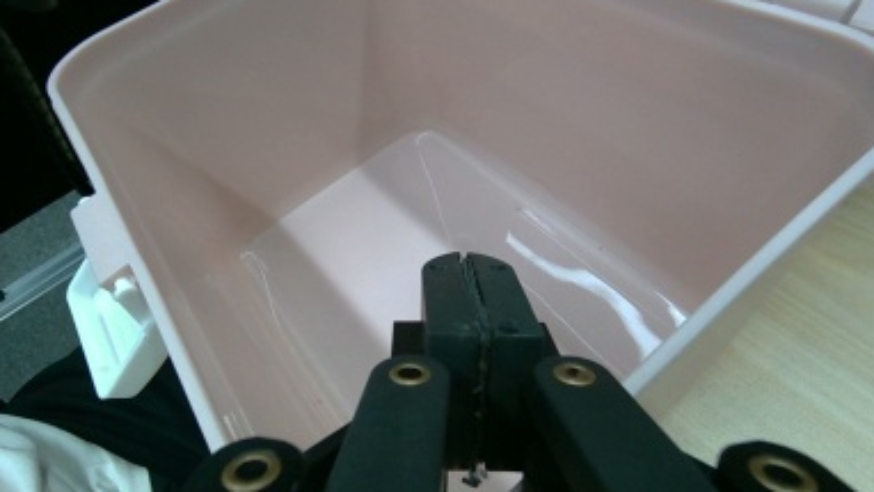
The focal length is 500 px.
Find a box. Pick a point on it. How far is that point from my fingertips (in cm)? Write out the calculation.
Where the fingertips would meet: pixel (459, 291), depth ≈ 11.2 cm
Box: pixel (618, 136), depth ≈ 18.3 cm
Ahead = object depth - fingertip depth = 18.3 - 11.2 = 7.1 cm
Right of the fingertips ≈ 6.4 cm
Down from the fingertips ≈ -5.3 cm
Total distance = √(ahead² + right² + down²) = √(7.1² + 6.4² + (-5.3)²) = 10.9 cm
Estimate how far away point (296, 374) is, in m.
0.229
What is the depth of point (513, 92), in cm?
22.0
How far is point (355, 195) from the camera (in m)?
0.286
